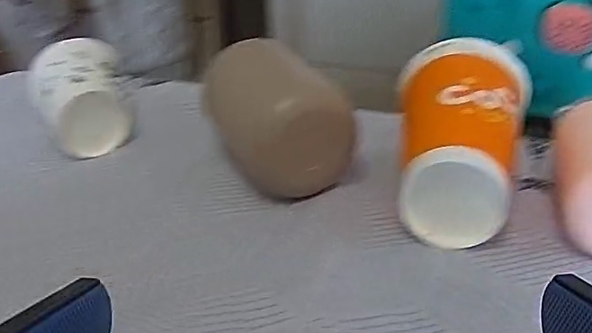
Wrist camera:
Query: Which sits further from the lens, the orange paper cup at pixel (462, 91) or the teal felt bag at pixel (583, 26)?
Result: the teal felt bag
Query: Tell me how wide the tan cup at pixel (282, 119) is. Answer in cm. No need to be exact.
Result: around 8 centimetres
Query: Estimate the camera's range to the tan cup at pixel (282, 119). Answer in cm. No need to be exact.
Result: around 38 centimetres
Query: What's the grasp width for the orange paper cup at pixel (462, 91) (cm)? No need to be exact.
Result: around 7 centimetres
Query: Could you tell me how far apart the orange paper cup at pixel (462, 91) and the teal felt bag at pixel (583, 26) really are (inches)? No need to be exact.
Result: around 20 inches
